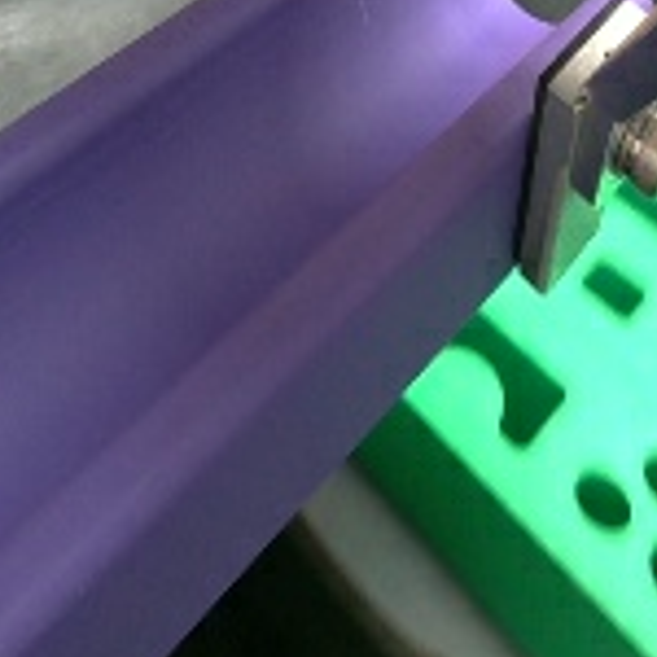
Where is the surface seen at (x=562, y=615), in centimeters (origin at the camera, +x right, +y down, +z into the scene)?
(8.4, 7.7, 24.2)

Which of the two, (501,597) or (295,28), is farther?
(501,597)

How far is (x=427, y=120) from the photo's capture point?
5.36 inches

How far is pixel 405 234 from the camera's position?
0.10m

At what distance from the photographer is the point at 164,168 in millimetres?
120

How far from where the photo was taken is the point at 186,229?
0.396ft

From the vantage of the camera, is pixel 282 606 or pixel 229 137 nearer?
pixel 229 137

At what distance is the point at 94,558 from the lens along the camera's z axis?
0.09 meters

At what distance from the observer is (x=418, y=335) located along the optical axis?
0.388 feet

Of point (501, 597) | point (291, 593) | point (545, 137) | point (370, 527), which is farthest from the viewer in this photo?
point (370, 527)

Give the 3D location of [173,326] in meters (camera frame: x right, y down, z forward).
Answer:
(-0.026, 0.000, 0.119)

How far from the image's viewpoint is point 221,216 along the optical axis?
0.402ft

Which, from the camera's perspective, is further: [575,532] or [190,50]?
[575,532]

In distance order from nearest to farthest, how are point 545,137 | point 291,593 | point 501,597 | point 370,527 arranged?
point 545,137 < point 291,593 < point 501,597 < point 370,527

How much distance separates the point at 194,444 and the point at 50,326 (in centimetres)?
3.6

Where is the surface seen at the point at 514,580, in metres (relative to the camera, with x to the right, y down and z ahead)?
(0.070, 0.071, 0.255)

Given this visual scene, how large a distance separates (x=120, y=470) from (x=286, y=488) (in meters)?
0.03

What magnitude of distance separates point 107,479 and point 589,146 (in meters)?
0.08

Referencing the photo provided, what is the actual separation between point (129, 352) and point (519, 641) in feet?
0.67

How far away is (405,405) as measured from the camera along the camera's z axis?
0.886 feet

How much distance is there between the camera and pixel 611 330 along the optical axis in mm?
300

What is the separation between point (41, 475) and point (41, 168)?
3.6 centimetres
